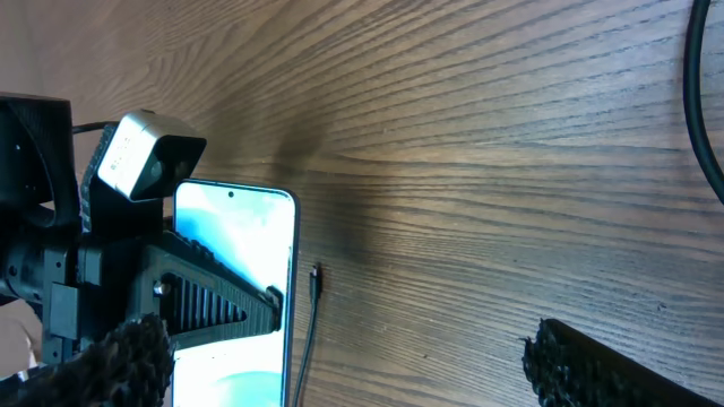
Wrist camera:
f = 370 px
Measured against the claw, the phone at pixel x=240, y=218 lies left.
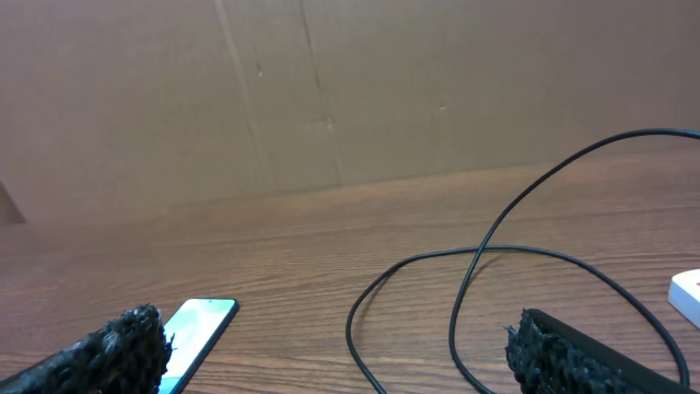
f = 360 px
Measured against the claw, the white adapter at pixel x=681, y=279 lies right.
